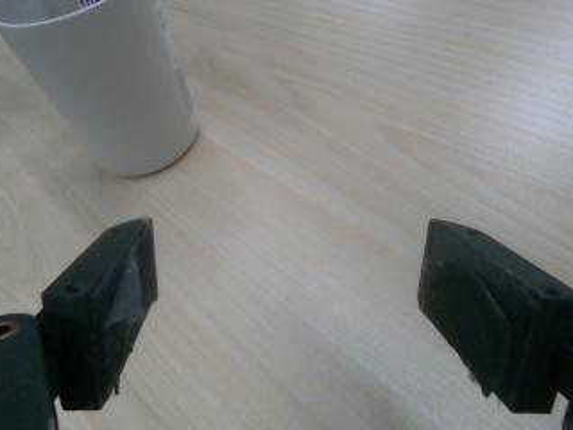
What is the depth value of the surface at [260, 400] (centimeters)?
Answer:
approximately 14.7 centimeters
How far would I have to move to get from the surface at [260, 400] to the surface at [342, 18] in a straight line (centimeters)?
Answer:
approximately 27.8 centimeters
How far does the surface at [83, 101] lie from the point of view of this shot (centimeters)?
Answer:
approximately 18.0 centimeters
